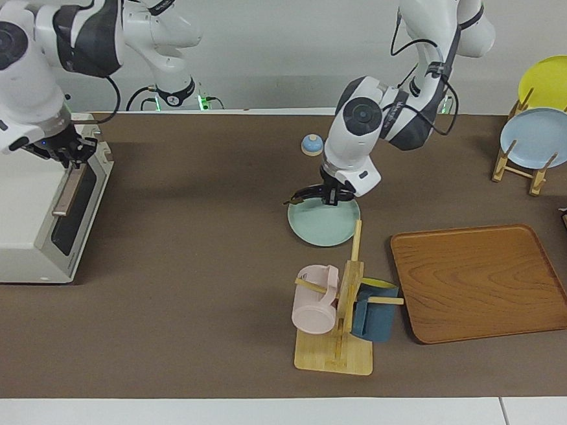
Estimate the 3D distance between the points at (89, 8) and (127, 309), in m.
0.609
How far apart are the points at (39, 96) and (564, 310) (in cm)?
109.8
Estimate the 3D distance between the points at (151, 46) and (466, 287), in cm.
104.3
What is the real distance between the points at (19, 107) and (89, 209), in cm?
42.5
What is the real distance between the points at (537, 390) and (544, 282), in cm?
24.6
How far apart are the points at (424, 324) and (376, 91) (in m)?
0.508
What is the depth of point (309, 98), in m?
2.011
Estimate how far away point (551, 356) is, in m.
0.839
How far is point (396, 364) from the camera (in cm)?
82.4
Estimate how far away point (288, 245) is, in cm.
98.0
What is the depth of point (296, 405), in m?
0.774
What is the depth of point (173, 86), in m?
1.241
